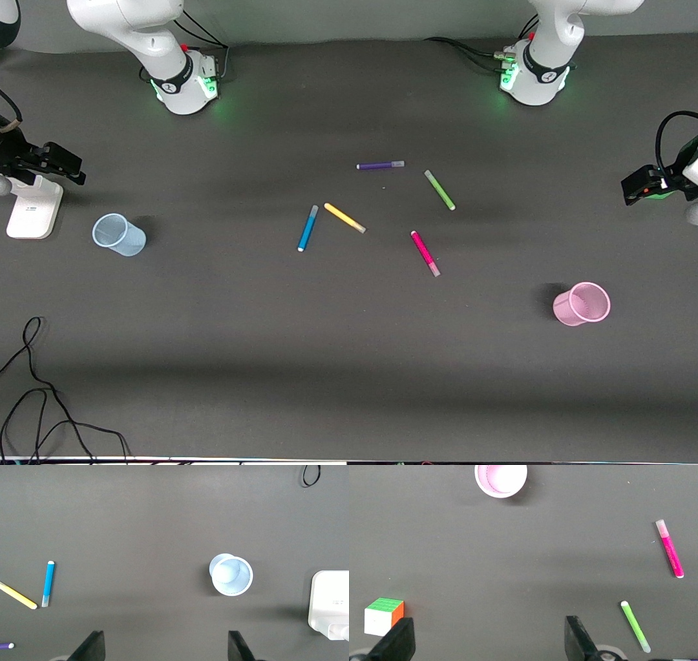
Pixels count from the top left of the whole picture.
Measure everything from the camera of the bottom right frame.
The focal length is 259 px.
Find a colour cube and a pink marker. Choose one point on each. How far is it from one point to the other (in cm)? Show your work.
Colour cube: at (383, 616), depth ≈ 55.4 cm
Pink marker: at (669, 548), depth ≈ 52.6 cm
Gap across the image ≈ 61.8 cm
Depth gap = 55.4 - 52.6 = 2.8 cm
Distance = sqrt(gap across the image^2 + depth gap^2) = sqrt(61.8^2 + 2.8^2) = 61.9 cm
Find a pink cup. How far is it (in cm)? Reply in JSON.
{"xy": [501, 471], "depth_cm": 51.9}
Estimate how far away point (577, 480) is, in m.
0.53
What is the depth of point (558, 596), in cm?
57.1
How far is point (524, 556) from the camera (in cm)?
56.1
